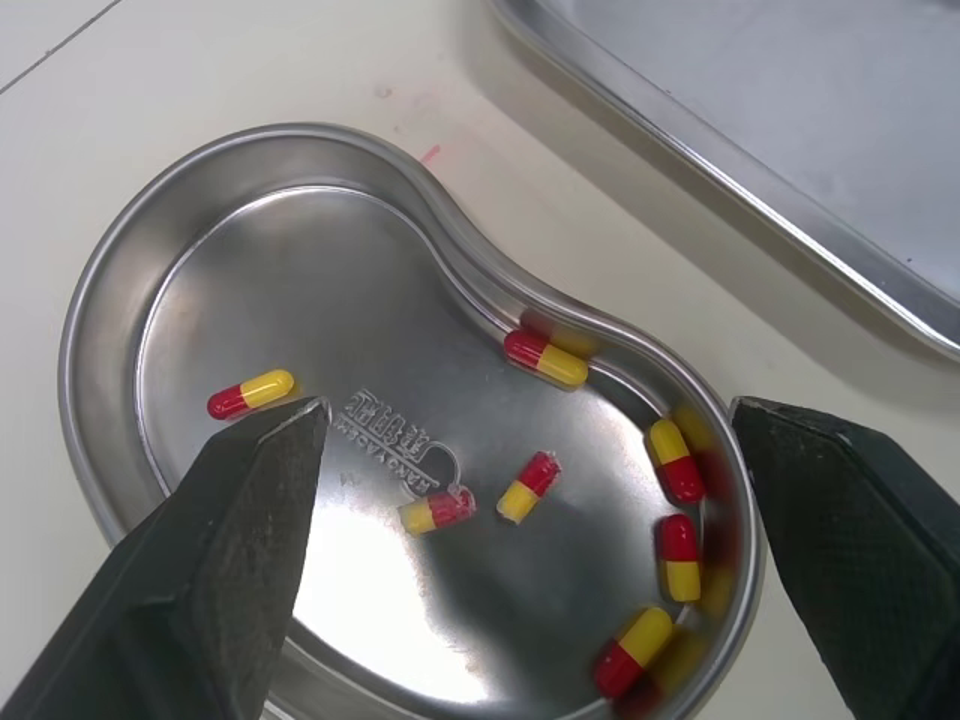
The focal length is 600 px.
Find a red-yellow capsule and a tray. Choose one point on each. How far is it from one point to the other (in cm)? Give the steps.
Red-yellow capsule: at (272, 386), depth ≈ 15.3 cm
Tray: at (302, 248), depth ≈ 16.5 cm
Offset in the image plane ≈ 3.8 cm
Depth offset = 16.5 - 15.3 = 1.2 cm
Distance = √(offset in the image plane² + depth offset²) = √(3.8² + 1.2²) = 4.0 cm
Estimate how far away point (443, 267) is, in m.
0.159
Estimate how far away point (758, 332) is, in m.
0.152
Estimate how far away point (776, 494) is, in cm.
8.8
